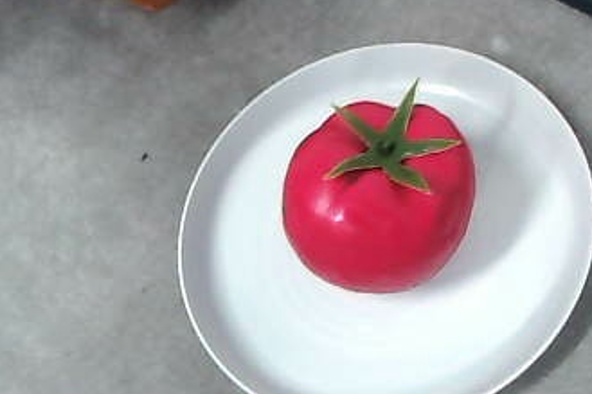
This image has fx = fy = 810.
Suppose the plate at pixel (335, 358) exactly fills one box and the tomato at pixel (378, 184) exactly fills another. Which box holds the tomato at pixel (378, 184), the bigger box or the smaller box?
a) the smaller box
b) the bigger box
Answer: a) the smaller box
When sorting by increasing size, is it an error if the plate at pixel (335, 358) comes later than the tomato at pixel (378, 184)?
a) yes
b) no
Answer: b) no
